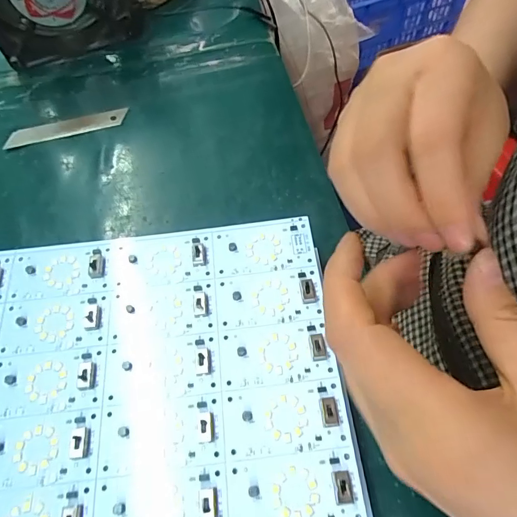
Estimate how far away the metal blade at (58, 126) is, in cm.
33.9
